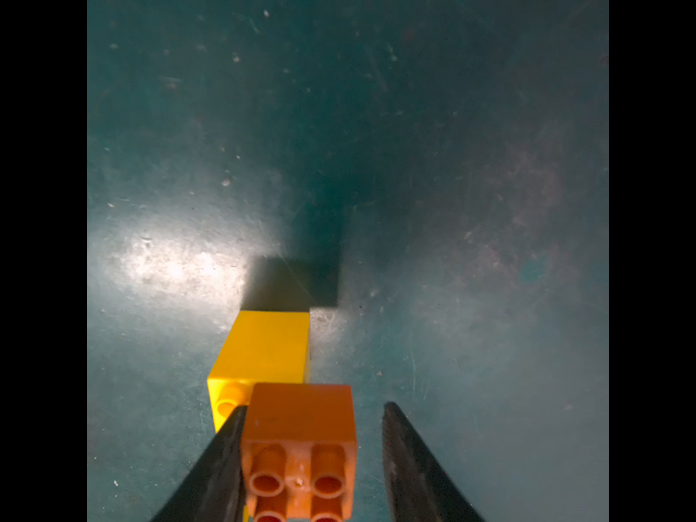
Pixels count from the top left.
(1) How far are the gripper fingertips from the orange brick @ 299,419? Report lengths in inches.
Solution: 0.9
